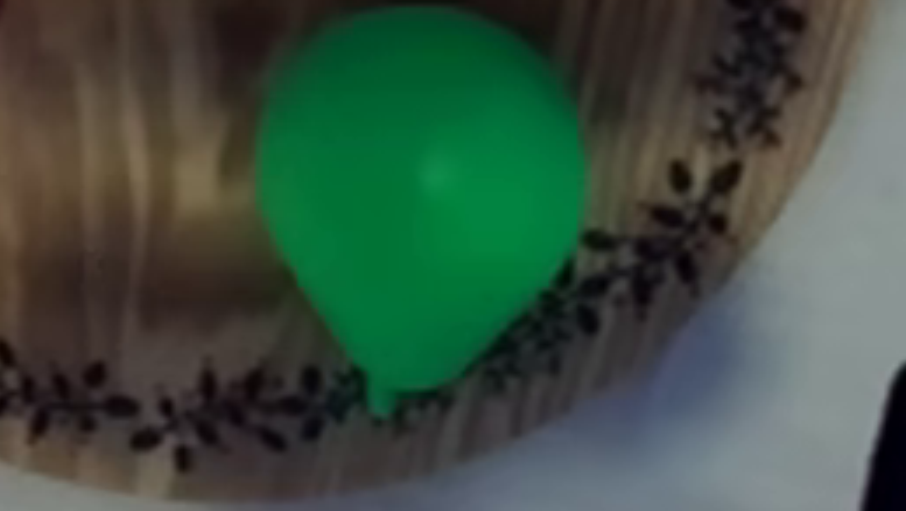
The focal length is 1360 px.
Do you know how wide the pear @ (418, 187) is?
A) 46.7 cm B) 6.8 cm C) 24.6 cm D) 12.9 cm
B
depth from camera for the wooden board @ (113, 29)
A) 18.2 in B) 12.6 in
B
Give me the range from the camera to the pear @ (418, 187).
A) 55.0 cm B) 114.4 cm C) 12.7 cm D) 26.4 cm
D
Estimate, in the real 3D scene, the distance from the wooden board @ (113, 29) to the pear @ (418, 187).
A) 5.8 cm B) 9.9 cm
B
